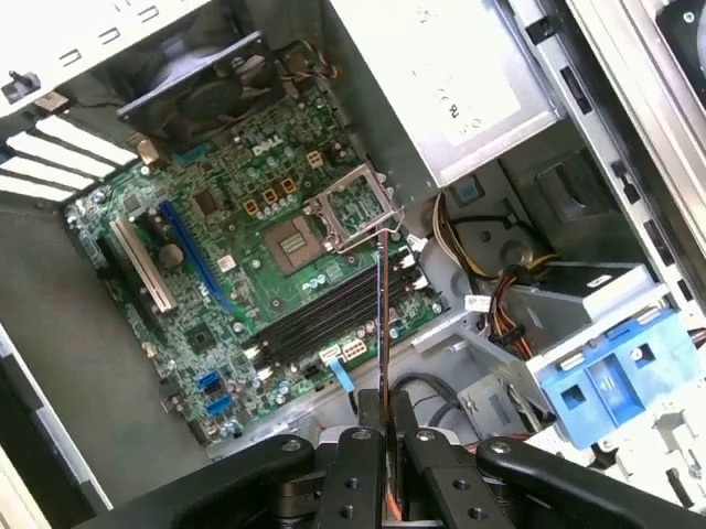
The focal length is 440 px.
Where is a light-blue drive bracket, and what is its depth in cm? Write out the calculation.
Position in the image: (612, 375)
Edge pixels: (599, 338), (643, 412)
Size in the image = sqrt((643 - 599)^2 + (412 - 338)^2) = 86 px
Real size: about 4.4 cm
Distance = focal length * real size / size in the image = 440 * 4.4 / 86 = 22.5 cm
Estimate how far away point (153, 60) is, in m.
0.231
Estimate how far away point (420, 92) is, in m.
0.233
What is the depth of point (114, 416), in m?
0.302
